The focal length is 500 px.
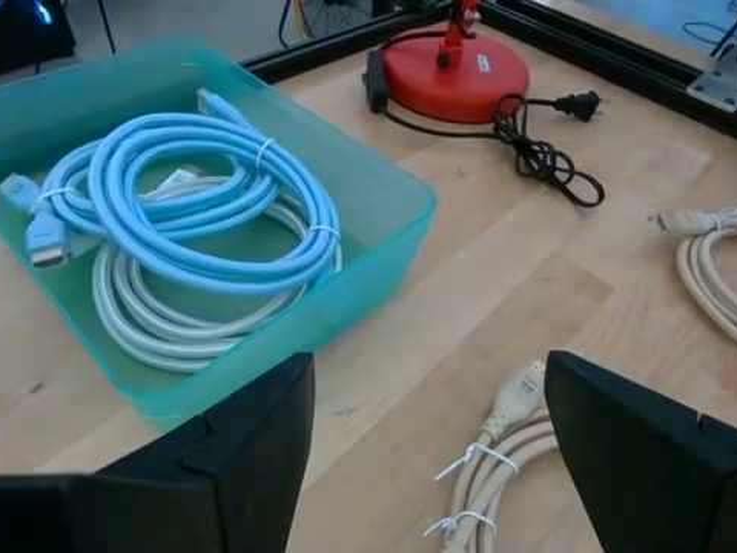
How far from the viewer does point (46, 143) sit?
1.144 ft

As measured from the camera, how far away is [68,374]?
0.264m

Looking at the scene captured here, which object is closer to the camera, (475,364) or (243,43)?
(475,364)

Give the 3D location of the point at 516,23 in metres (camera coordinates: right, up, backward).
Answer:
(0.178, 0.303, -0.592)

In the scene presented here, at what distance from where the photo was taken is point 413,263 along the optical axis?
0.335m

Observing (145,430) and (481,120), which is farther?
(481,120)

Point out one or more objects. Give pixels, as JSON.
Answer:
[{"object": "light blue cable", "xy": [195, 191]}, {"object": "teal tray", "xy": [393, 231]}]

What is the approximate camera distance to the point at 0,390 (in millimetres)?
254

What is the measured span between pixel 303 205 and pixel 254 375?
0.120m

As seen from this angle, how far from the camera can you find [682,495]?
0.064 metres

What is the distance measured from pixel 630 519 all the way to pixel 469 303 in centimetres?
24.3

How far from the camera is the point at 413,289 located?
320mm

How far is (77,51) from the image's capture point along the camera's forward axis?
2.253m

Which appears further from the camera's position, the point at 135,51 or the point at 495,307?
the point at 135,51

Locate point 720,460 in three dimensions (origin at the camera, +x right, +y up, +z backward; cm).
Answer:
(4.4, -2.3, -6.0)

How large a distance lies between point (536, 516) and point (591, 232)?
0.222 meters

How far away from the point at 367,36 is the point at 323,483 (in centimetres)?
46.0

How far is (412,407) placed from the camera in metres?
0.265
